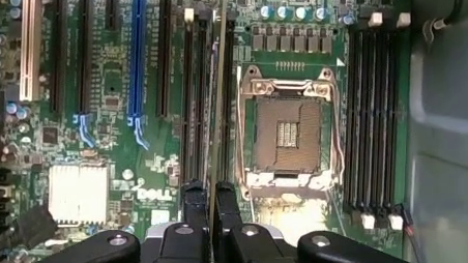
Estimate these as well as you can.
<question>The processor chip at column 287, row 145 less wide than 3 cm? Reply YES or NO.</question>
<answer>NO</answer>
